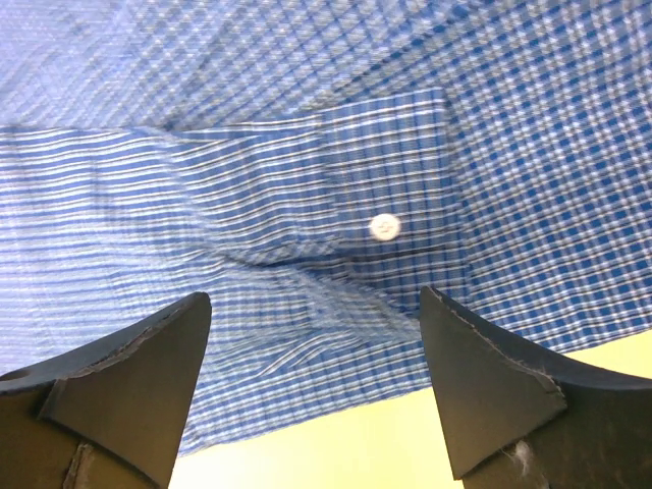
[request] Is the spot at 145,98 less than 30 centimetres out from the lens? True or false?
[reply] True
[request] In terms of depth, which comes first from the camera: the spot at 509,161 or the spot at 255,398?
[reply] spot at 509,161
[request] Measure the straight-line distance from the spot at 255,398 to the spot at 509,161. Answer in centimetres. Just the number.
[reply] 19.0
[request] How far does the camera sit from the spot at 114,128 in centimetres? Just the number.
[reply] 21.3
[request] What's the distance to the spot at 61,39 from the camera position in centimetres? Just the number.
[reply] 20.6
